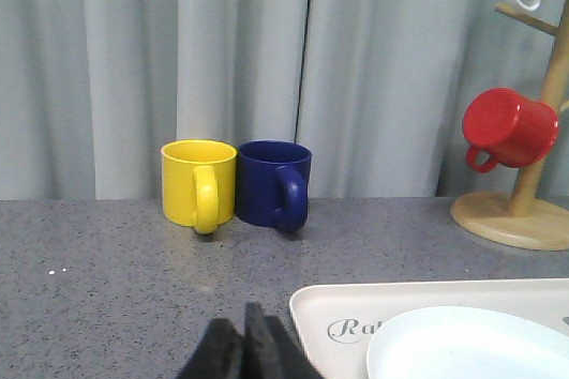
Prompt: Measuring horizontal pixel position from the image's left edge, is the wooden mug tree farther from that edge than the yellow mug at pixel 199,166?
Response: Yes.

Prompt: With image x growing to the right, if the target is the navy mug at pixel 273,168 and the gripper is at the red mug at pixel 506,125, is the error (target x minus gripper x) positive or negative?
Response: Negative.

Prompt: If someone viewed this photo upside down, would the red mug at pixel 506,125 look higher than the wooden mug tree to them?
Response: No.

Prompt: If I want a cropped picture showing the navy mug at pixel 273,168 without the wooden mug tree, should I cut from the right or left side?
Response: Right.

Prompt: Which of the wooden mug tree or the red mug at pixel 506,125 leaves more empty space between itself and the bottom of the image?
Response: The red mug.

